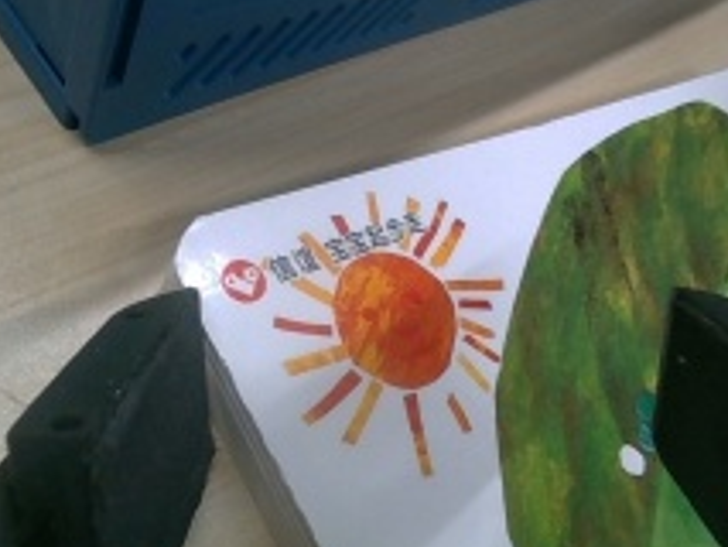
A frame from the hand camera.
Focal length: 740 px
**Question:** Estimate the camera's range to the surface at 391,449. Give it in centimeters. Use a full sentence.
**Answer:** In this image, the depth of the surface at 391,449 is roughly 9.4 cm.

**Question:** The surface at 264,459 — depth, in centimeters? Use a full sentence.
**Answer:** The z-distance from the camera to the surface at 264,459 is 9.2 cm.

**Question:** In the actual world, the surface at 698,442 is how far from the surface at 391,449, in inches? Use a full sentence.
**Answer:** In the real scene, the surface at 698,442 and the surface at 391,449 are separated by 1.5 in, point to point.

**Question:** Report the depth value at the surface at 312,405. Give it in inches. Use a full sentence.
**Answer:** The camera is separated from the surface at 312,405 by 3.6 in.

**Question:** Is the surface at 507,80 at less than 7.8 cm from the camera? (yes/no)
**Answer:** No.

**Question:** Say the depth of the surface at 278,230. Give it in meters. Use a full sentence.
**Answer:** Looking through the camera, the surface at 278,230 is about 0.100 m away.

